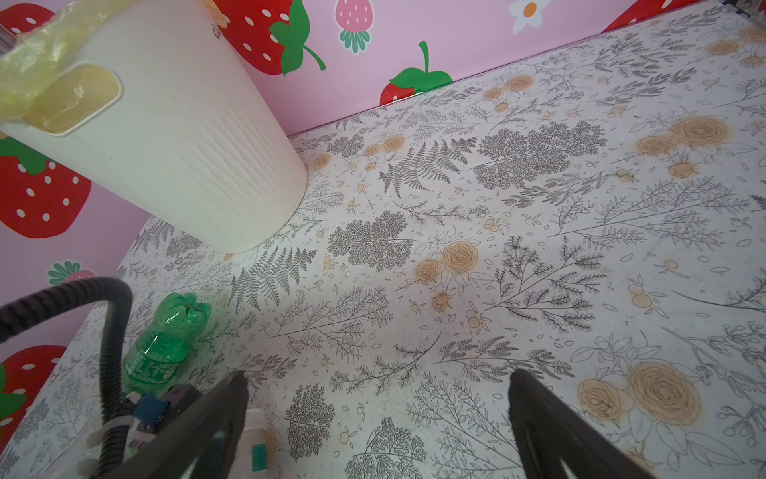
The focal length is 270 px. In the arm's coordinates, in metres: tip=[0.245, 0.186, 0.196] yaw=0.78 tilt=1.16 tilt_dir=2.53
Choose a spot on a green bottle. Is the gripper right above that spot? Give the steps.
Green bottle: pixel (153, 361)
Where the gripper would land: (456, 427)
Gap right in the image ≈ -0.353 m
Gap up in the image ≈ 0.071 m
Image right, in the arm's axes = (cos(yaw), sin(yaw)) = (cos(0.78), sin(0.78)) = (0.711, 0.703)
Image up, in the arm's axes = (-sin(yaw), cos(yaw)) = (-0.703, 0.711)
Move = gap right * image right + gap up * image up = -0.353 * (0.711, 0.703) + 0.071 * (-0.703, 0.711) = (-0.301, -0.198) m
New position = tip + move = (0.245, 0.186) + (-0.301, -0.198) = (-0.056, -0.012) m
Length of the move = sqrt((-0.301)^2 + (-0.198)^2) = 0.360 m
Lined up (within 0.02 m)? 0.360 >= 0.02, so no
